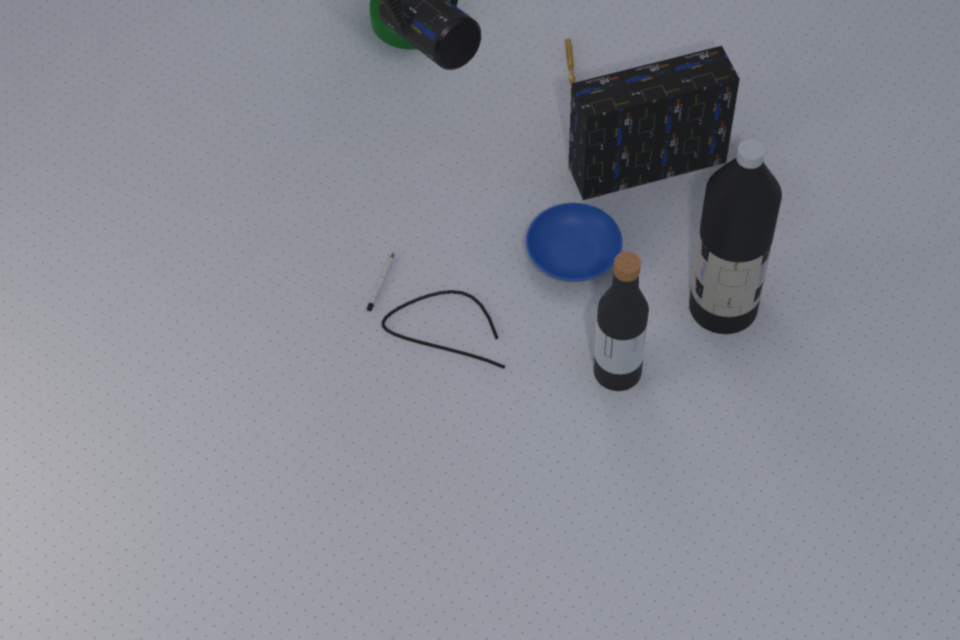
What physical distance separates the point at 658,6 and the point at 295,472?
89.7cm

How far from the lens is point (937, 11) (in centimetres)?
239.9

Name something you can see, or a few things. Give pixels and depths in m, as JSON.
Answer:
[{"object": "bottle", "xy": [734, 241], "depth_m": 1.939}]

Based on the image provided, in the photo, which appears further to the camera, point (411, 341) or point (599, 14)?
point (599, 14)

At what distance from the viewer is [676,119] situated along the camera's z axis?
7.023ft

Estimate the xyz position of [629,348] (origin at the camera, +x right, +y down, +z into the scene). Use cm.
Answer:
(17.7, 3.4, 197.8)

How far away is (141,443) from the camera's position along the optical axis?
203.0cm

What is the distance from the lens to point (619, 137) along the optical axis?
7.003 feet

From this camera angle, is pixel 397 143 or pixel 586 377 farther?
pixel 397 143

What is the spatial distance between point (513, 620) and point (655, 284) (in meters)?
0.498

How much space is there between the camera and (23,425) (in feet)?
6.717

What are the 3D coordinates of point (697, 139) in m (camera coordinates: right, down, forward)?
(0.285, -0.237, 2.189)

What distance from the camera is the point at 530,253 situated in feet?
7.027

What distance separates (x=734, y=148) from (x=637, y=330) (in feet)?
1.412

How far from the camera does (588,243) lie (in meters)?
2.178

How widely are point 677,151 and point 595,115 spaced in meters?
0.166

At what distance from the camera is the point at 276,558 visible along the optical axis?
6.368 ft

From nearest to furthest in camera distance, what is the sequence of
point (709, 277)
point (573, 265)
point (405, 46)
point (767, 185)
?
point (767, 185) → point (709, 277) → point (573, 265) → point (405, 46)
